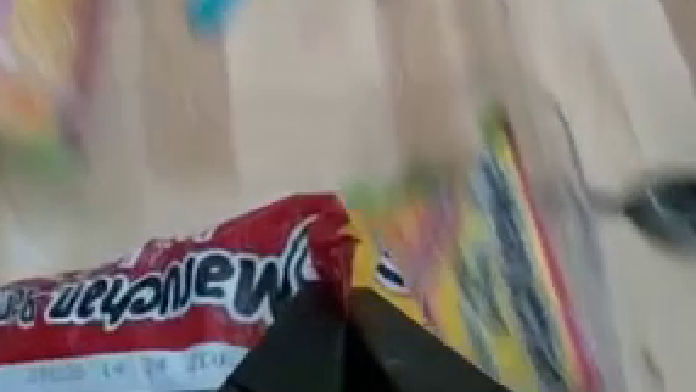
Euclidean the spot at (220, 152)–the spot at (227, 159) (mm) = 6
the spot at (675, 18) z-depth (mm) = 491
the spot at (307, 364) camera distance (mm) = 78
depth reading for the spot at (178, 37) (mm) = 431
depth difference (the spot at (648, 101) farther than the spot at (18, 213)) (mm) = 87
